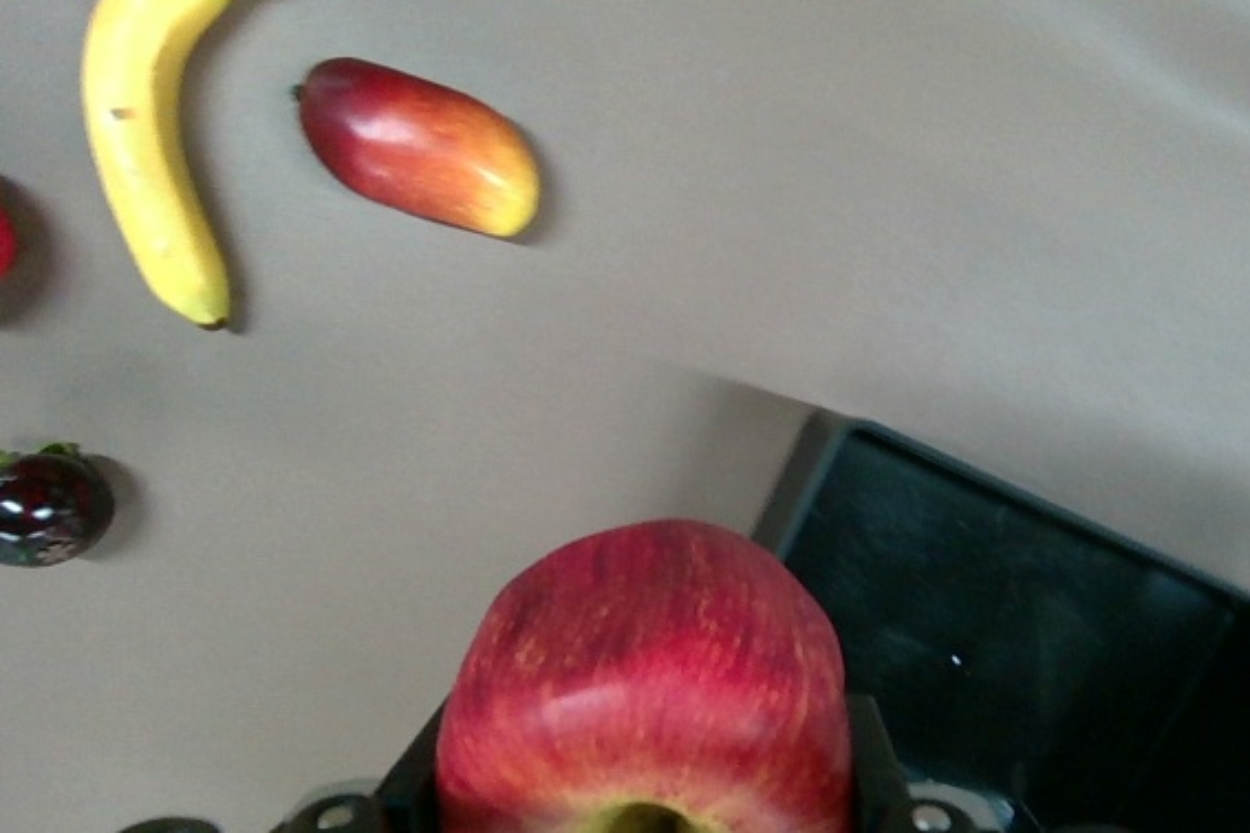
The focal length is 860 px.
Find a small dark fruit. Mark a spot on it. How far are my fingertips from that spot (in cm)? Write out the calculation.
Where the fingertips would meet: pixel (658, 759), depth ≈ 16.4 cm
Small dark fruit: pixel (45, 505), depth ≈ 43.3 cm
Forward = object depth − fingertip depth = 43.3 − 16.4 = 26.9 cm
Right of the fingertips ≈ -33.1 cm
Down from the fingertips ≈ -2.7 cm
Distance = √(forward² + right² + down²) = √(26.9² + (-33.1)² + (-2.7)²) = 42.7 cm
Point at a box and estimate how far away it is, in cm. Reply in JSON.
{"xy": [1035, 626], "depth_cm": 52.7}
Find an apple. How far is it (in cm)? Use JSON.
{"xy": [647, 750], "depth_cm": 12.0}
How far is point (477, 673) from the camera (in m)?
0.131
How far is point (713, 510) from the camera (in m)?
0.502
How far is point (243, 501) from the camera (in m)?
0.483
